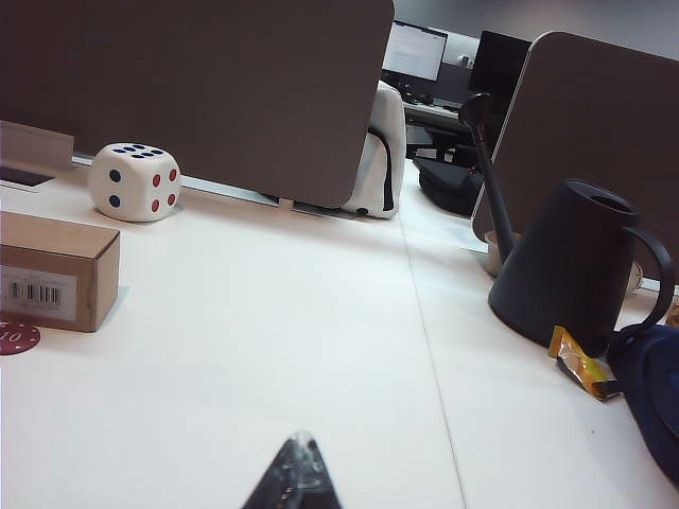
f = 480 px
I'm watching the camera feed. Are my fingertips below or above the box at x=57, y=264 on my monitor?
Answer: below
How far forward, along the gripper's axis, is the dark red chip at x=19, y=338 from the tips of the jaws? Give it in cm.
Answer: 21.1 centimeters
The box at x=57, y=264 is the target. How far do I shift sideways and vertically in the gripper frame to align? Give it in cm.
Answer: left: 21.5 centimeters, then down: 11.9 centimeters
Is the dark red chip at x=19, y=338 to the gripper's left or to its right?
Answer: left
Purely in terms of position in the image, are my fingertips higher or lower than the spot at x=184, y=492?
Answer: higher
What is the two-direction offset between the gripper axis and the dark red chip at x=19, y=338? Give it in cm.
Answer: left: 24.3 centimeters, then down: 16.5 centimeters
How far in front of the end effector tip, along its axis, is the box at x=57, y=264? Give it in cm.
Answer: 24.4 centimeters
